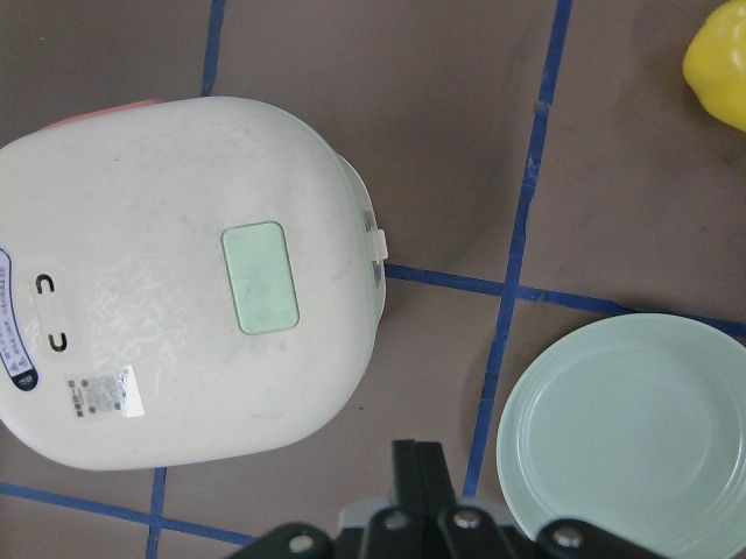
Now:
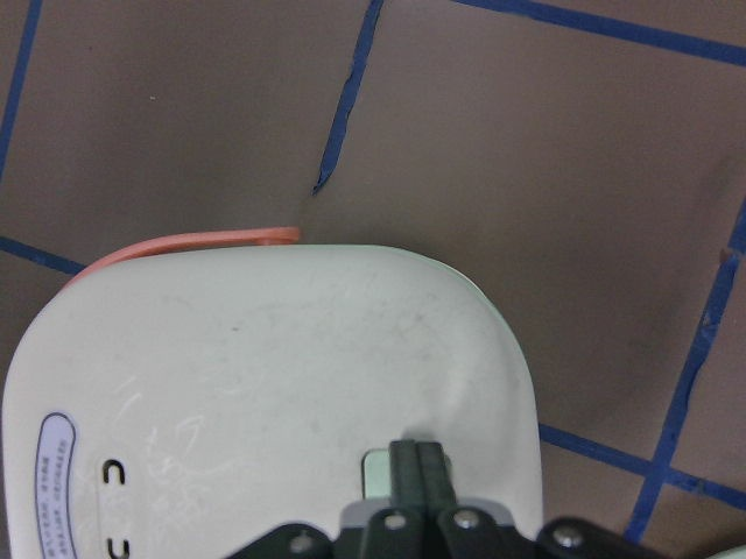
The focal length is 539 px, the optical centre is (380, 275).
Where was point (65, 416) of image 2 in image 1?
[2, 249]
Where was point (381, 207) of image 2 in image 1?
hidden
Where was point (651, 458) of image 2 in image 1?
[503, 280]
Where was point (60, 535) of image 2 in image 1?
[11, 340]
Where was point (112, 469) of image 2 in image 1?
[43, 282]
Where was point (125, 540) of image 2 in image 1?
[61, 333]
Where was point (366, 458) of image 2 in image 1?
[224, 235]
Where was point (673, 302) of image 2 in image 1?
[503, 152]
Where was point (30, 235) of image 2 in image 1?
out of view
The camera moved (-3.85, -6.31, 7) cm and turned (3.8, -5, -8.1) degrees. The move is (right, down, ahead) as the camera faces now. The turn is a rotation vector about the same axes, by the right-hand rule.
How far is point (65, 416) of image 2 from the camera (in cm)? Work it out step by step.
In image 1: (2, 249)
Lens distortion: small
Corrected for the turn = (2, 249) rotated by (-3.8, 5, 8.1) degrees = (74, 238)
Parallax in y = 238 - 416 = -178 px
Pixels from centre = 238 - 275 = -37 px
Depth = (focal length * move down - pixels from centre * move ahead) / parallax = (539 * (-6.31) - (-37) * 7) / (-178) = (-3401.09 - (-259)) / (-178) = -3142.09 / (-178) = 17.7 cm
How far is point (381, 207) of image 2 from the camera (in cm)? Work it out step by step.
In image 1: hidden, so can't triangulate
Estimated depth ≈ 34.4 cm
